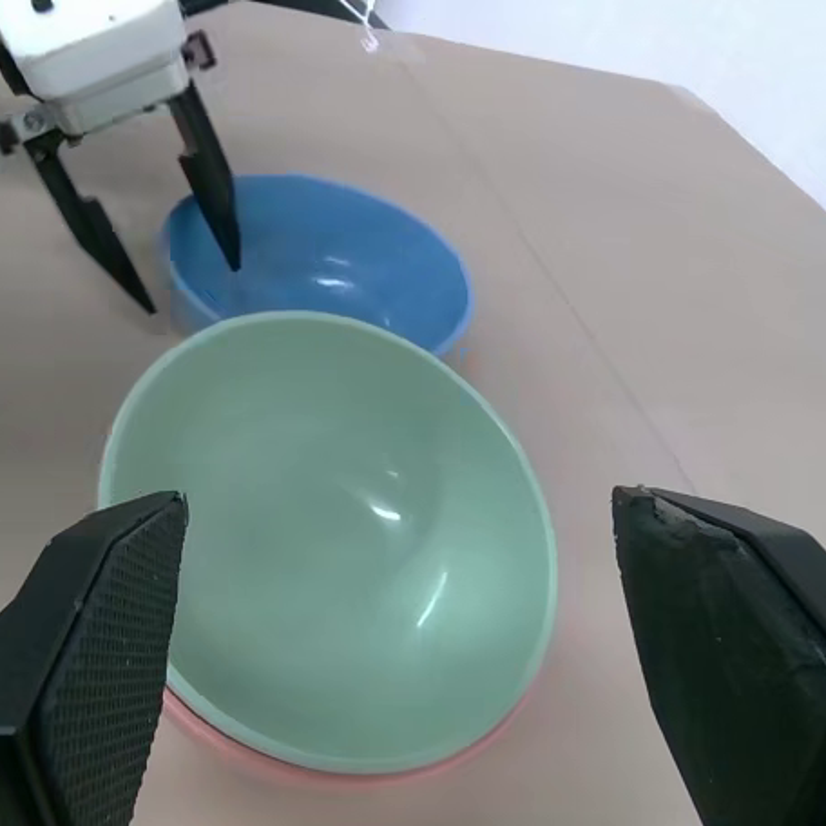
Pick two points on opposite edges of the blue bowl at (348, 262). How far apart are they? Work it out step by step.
Actual span ≈ 13.5 cm
Endpoints: (166, 247), (463, 272)
Span in pixels = √((463 - 166)² + (272 - 247)²) = 298 px
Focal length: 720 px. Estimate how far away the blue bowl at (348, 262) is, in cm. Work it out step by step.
Distance from the camera = focal length × actual span / span in pixels = 720 × 13.5 / 298 = 32.6 cm
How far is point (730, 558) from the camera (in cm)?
7.2
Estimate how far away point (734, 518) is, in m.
0.078
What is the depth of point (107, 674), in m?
0.071
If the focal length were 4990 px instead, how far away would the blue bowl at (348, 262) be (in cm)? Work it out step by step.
Distance from the camera = focal length × actual span / span in pixels = 4990 × 13.5 / 298 = 226.1 cm
